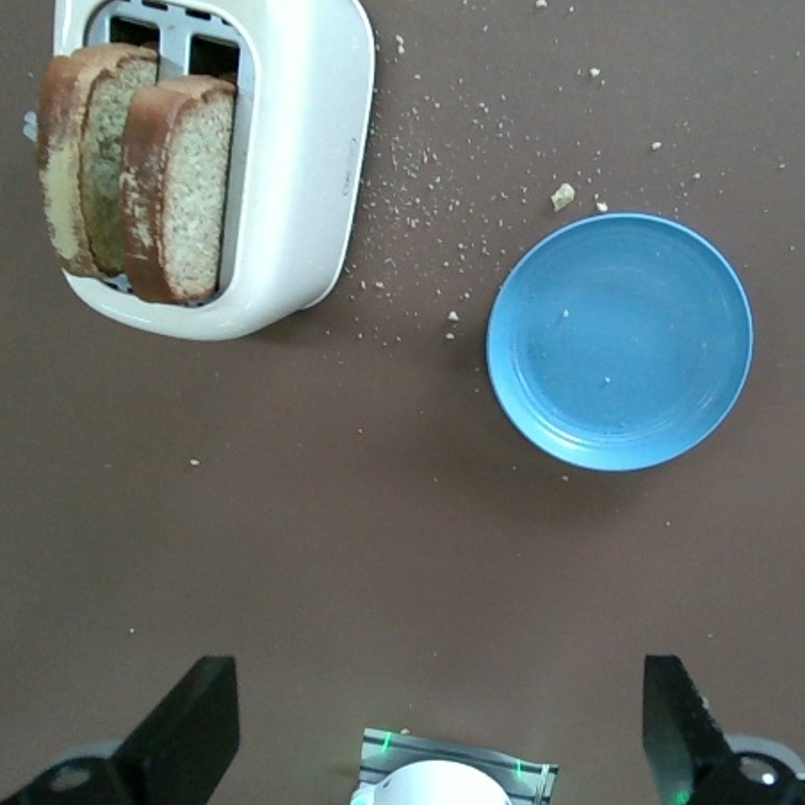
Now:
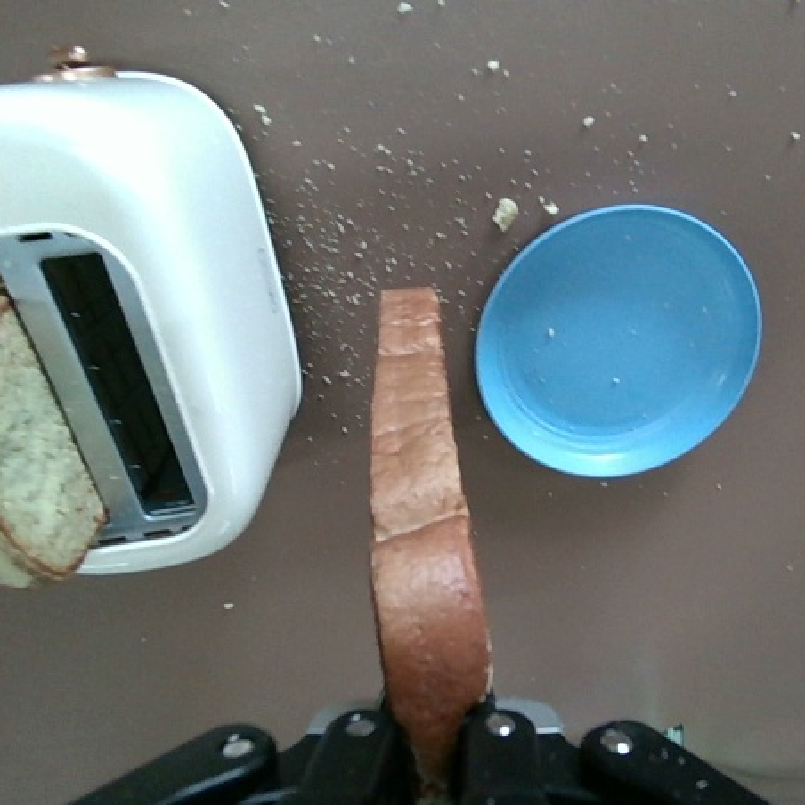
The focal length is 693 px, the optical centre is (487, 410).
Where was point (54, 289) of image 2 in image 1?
[192, 62]
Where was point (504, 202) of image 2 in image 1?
[565, 186]
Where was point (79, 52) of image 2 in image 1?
out of view
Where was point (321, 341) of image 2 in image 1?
[372, 248]
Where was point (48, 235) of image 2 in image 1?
[208, 17]
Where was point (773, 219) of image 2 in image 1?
[787, 288]
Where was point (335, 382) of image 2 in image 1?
[369, 289]
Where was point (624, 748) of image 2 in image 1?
on the gripper
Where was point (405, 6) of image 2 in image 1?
[542, 2]
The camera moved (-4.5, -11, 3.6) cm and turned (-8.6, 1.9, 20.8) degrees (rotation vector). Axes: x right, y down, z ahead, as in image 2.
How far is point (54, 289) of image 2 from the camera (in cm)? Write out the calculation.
In image 1: (192, 62)
Lens distortion: small
Corrected for the turn = (192, 62) rotated by (8.6, -1.9, -20.8) degrees = (4, 65)
Shift in y = 65 - 289 = -224 px
Pixels from centre = 65 - 410 = -345 px
Depth = (focal length × move down - pixels from centre × move ahead) / shift = (693 × (-11) - (-345) × 3.6) / (-224) = (-7623 - (-1242)) / (-224) = -6381 / (-224) = 28.5 cm
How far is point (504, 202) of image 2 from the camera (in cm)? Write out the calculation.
In image 1: (565, 186)
Lens distortion: small
Corrected for the turn = (565, 186) rotated by (8.6, -1.9, -20.8) degrees = (437, 57)
Shift in y = 57 - 202 = -145 px
Pixels from centre = 57 - 410 = -353 px
Depth = (focal length × move down - pixels from centre × move ahead) / shift = (693 × (-11) - (-353) × 3.6) / (-145) = (-7623 - (-1270.8)) / (-145) = -6352.2 / (-145) = 43.8 cm
